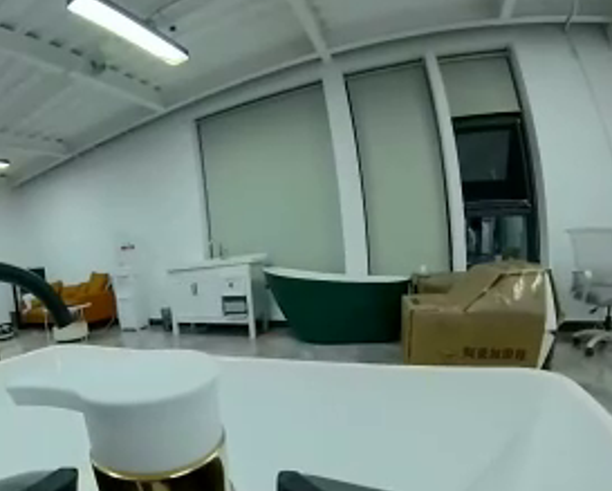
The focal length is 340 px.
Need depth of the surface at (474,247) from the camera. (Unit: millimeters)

Approximately 3444mm.

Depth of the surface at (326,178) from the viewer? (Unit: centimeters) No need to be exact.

About 373cm.

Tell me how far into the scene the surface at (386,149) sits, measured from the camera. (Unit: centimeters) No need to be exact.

Around 361cm.

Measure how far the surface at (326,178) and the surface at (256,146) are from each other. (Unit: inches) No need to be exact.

Best guess: 34in.

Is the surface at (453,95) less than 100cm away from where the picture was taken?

no

